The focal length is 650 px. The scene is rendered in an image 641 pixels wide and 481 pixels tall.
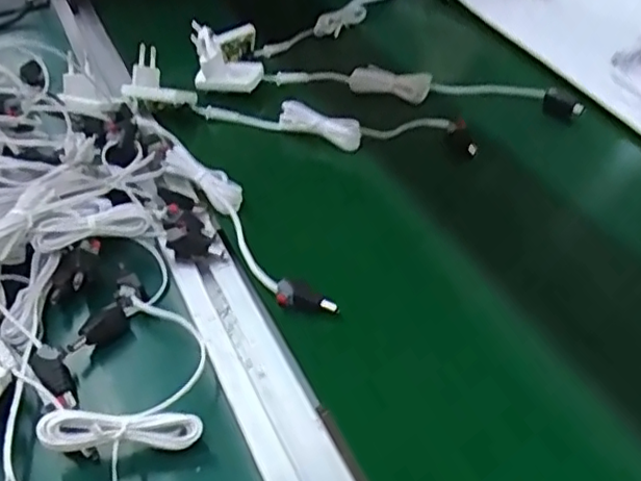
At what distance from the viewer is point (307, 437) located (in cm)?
34.4

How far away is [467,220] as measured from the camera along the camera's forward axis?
52.4 centimetres

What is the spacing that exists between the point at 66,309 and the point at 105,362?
46mm

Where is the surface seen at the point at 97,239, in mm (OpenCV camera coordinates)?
(-148, 0, 429)

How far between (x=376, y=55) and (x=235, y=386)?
52.4 cm

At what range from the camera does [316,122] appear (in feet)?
1.836

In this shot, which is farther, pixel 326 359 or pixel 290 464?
pixel 326 359

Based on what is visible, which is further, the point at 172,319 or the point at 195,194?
the point at 195,194

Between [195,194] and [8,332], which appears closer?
[8,332]

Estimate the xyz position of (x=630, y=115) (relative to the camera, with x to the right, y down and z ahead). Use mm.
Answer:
(275, -111, 576)

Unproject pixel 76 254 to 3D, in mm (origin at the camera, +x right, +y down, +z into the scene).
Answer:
(-158, 9, 421)

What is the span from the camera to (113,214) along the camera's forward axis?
433 millimetres

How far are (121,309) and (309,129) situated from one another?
9.44 inches

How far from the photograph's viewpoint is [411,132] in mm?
585

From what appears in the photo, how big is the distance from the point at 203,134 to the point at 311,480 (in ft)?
1.199

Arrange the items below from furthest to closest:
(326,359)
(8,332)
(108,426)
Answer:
(326,359), (8,332), (108,426)

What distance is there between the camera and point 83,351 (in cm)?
38.9

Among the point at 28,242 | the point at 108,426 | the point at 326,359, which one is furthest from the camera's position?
the point at 326,359

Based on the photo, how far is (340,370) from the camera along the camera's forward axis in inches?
19.32

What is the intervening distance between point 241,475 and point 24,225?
207 mm

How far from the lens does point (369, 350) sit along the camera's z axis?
1.620 feet

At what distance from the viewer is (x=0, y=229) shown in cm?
39.0

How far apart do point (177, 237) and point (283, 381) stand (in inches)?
5.15
